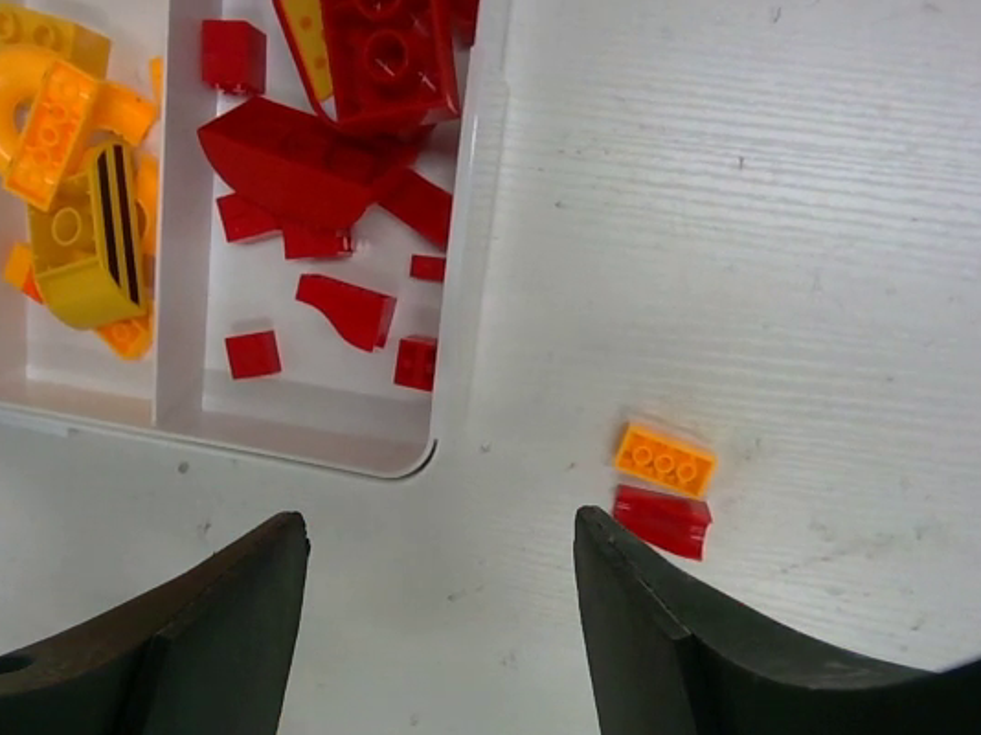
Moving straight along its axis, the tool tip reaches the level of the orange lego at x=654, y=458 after 73 mm.
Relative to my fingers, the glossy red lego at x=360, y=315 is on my left.
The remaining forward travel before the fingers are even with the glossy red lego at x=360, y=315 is 110 mm.
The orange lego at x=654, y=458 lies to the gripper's right.
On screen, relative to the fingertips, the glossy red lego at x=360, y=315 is higher.
